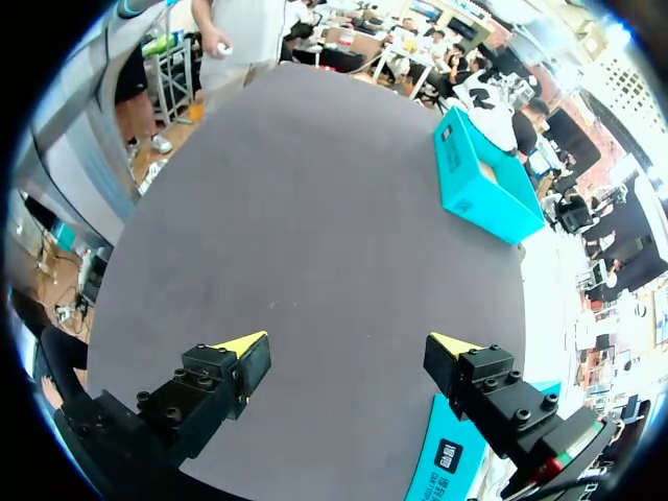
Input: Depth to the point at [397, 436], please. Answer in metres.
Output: 0.270 m
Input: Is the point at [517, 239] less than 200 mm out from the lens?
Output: nope
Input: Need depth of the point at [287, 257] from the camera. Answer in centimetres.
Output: 33.8 cm
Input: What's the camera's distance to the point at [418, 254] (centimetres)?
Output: 41.4 cm
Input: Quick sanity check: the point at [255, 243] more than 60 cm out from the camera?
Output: nope
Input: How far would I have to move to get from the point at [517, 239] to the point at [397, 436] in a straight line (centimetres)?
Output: 59.6 cm
